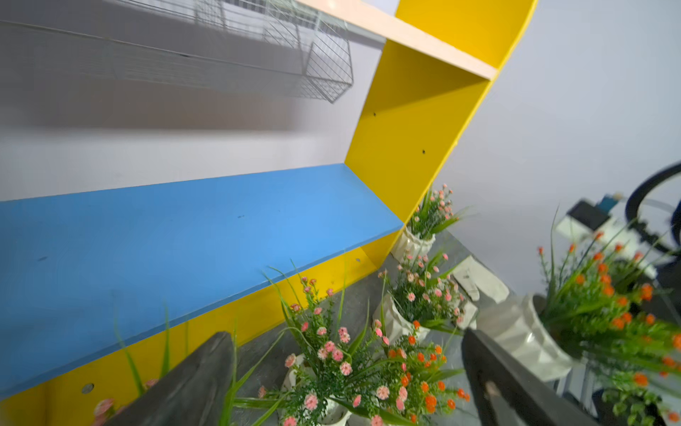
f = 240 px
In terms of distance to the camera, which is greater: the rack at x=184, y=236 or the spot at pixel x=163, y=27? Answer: the spot at pixel x=163, y=27
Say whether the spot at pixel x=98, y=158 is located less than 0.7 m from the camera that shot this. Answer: yes
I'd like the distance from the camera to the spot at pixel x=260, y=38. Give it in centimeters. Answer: approximately 45.8 cm
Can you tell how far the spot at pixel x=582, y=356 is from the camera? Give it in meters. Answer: approximately 0.268 m
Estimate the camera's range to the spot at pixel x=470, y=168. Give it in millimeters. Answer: approximately 743 mm
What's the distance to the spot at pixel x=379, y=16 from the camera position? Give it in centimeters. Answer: approximately 16.0 cm
